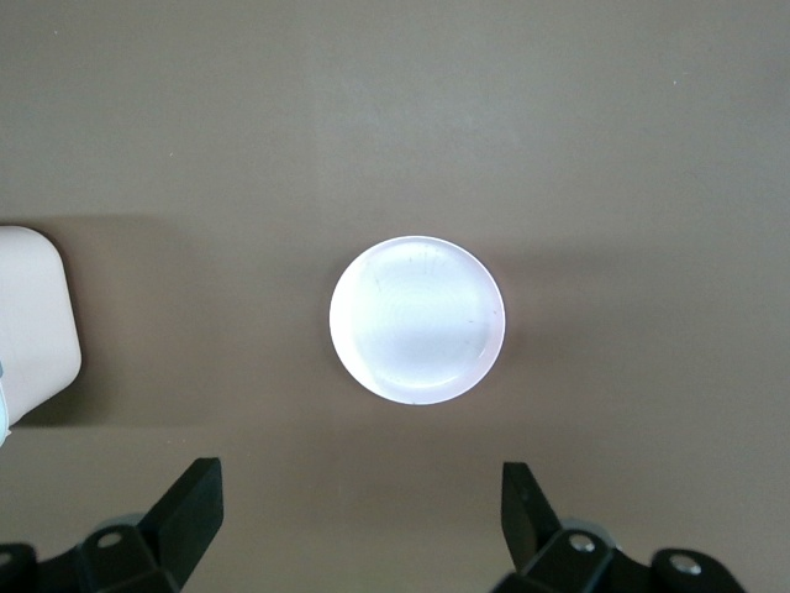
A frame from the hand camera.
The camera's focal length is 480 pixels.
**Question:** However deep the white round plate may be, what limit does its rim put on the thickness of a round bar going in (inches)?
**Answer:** 6.7

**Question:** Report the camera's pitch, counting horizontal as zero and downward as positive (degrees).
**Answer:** 76

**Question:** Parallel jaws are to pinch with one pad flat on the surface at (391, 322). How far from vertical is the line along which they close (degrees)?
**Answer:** 1

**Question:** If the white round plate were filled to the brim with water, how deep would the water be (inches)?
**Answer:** 0.4

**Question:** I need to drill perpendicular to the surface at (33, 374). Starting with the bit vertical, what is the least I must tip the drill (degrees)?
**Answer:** 79

